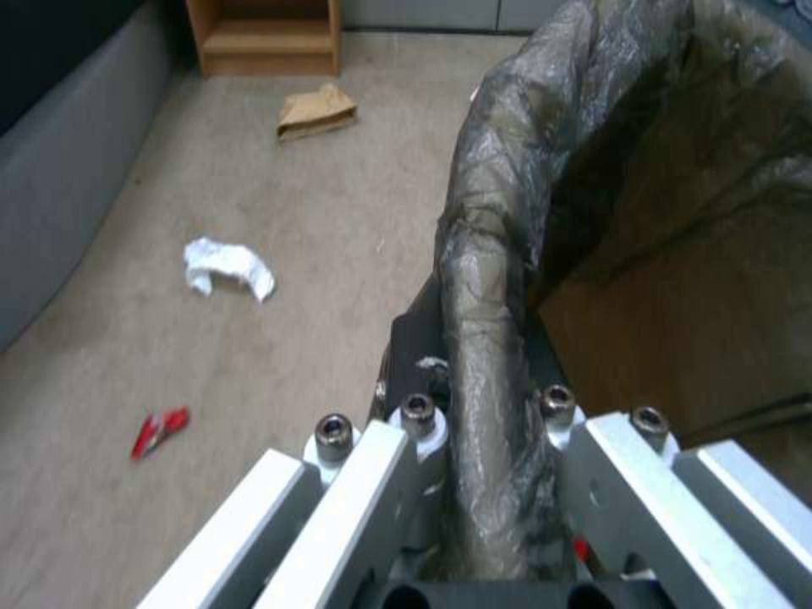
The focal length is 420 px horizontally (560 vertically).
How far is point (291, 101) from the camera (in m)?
1.002
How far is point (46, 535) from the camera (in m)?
0.472
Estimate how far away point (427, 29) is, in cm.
142.0
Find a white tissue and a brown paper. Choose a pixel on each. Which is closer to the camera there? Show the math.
White tissue: pixel (206, 256), depth ≈ 69.5 cm
Brown paper: pixel (322, 111), depth ≈ 100.1 cm
Depths: 69.5 < 100.1
Closer: white tissue
